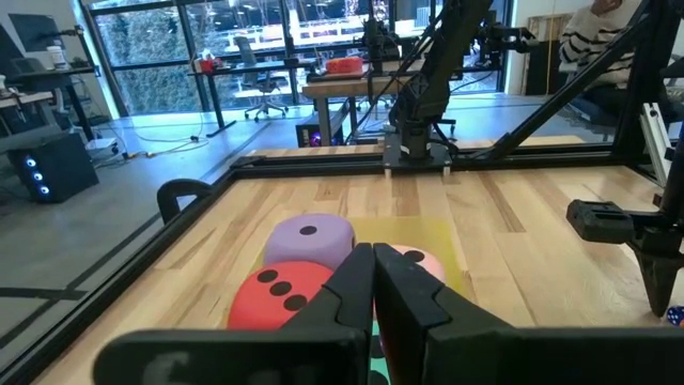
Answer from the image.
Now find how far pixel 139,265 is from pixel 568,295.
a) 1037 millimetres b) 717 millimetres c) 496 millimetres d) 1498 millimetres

c)

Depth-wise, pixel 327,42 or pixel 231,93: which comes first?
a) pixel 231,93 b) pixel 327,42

b)

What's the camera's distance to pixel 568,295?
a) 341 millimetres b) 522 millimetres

a)

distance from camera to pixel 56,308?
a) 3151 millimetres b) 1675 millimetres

b)

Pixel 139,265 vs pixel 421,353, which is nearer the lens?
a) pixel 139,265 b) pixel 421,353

b)

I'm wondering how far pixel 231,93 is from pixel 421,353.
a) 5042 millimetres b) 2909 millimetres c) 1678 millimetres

a)

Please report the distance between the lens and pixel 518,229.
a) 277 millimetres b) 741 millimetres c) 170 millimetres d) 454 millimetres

d)

